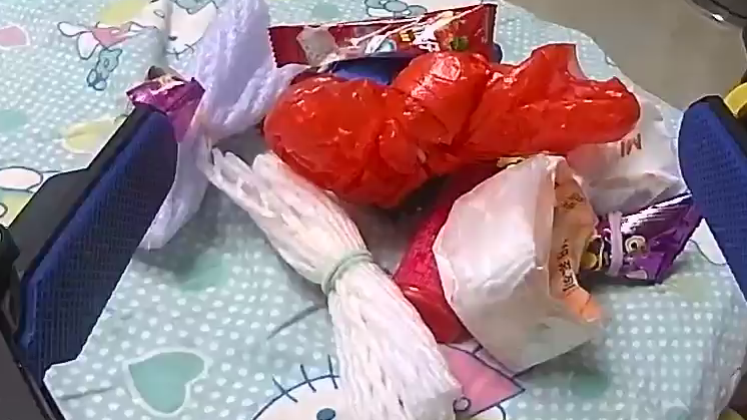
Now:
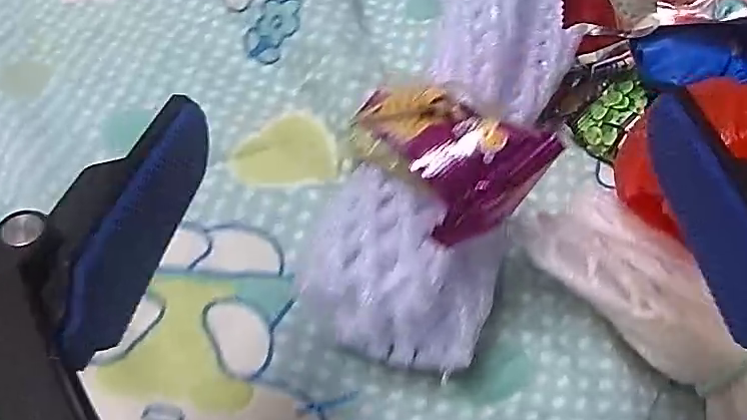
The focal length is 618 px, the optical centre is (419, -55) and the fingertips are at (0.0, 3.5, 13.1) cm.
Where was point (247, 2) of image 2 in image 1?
[91, 52]
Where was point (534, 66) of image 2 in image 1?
[252, 88]
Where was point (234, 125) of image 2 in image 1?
[70, 119]
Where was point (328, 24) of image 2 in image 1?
[135, 64]
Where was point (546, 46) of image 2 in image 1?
[264, 77]
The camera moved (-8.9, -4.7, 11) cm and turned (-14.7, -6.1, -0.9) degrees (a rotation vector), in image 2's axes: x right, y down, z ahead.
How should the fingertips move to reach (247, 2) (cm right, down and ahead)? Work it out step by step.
Match in image 1: (91, 52)
Lens distortion: too large to triangulate
Depth ≈ 23.2 cm
Right of the camera ≈ -6.7 cm
Down from the camera ≈ 2.2 cm
From the fingertips = (right, down, depth) - fingertips = (-6.7, 2.2, 23.2) - (0.0, 3.5, 13.1) = (-6.7, -1.3, 10.1) cm
Would the fingertips close on that exact spot? no
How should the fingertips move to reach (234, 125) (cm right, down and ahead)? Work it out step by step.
Match in image 1: (70, 119)
Lens distortion: too large to triangulate
Depth ≈ 19.6 cm
Right of the camera ≈ -6.3 cm
Down from the camera ≈ 6.1 cm
From the fingertips = (right, down, depth) - fingertips = (-6.3, 6.1, 19.6) - (0.0, 3.5, 13.1) = (-6.3, 2.6, 6.5) cm
Would the fingertips close on that exact spot? no
